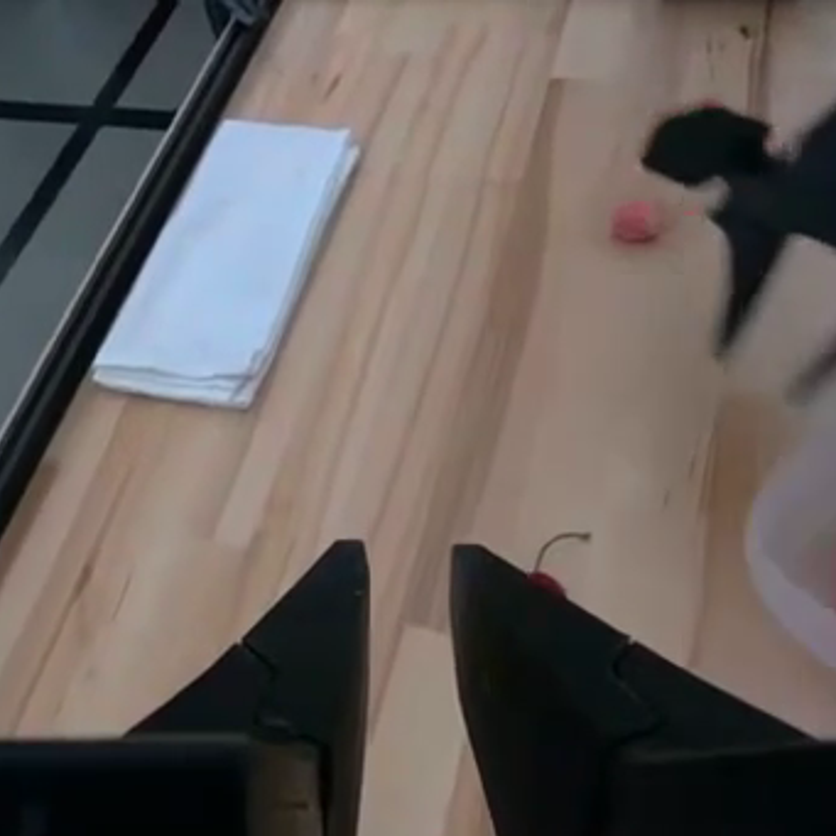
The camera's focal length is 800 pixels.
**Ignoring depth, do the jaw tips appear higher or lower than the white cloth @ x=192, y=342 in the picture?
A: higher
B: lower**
B: lower

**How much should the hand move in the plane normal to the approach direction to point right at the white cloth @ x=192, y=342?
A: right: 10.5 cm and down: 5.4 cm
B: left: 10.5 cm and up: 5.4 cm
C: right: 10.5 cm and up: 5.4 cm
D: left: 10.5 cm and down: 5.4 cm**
D: left: 10.5 cm and down: 5.4 cm

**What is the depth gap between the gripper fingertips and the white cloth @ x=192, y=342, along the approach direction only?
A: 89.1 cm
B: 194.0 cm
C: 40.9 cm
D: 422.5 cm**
C: 40.9 cm

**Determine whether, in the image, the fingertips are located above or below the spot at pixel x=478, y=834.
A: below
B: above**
B: above

